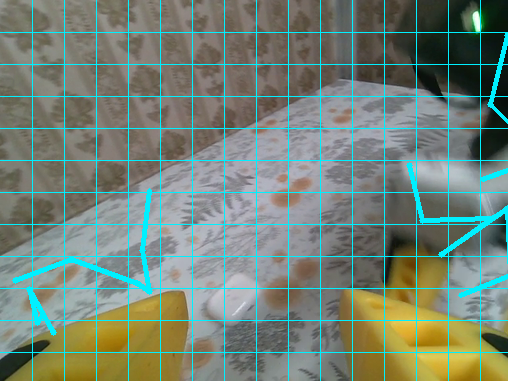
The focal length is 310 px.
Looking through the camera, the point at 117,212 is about 544 mm away.
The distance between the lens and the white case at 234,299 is 328 mm.
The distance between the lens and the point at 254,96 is 764 mm.
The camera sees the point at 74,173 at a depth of 574 mm.
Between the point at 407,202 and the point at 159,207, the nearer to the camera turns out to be the point at 407,202.
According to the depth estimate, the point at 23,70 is 480 mm from the camera.
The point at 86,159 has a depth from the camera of 580 mm.
